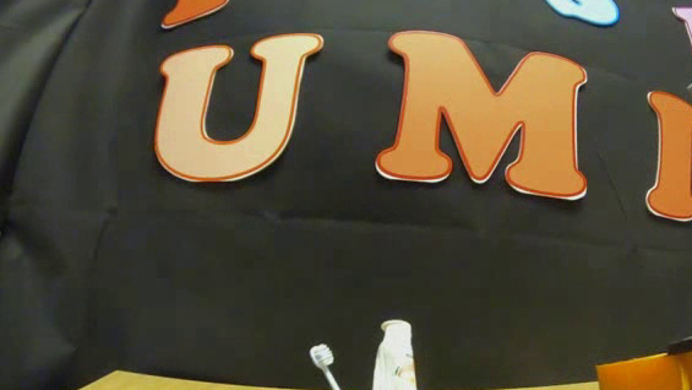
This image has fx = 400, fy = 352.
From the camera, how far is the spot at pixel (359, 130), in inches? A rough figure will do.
26 inches.
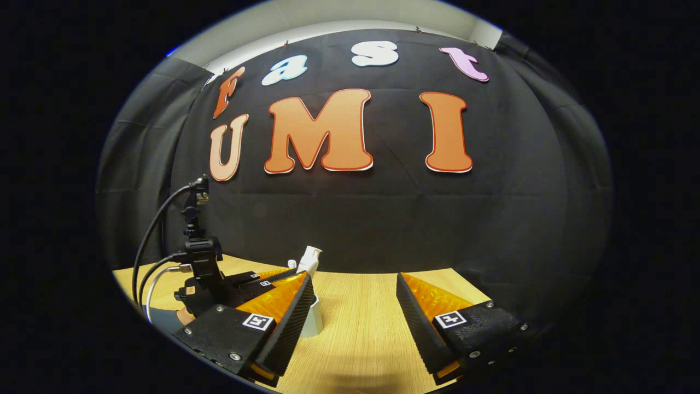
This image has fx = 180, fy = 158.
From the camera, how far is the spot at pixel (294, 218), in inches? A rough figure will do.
21 inches.
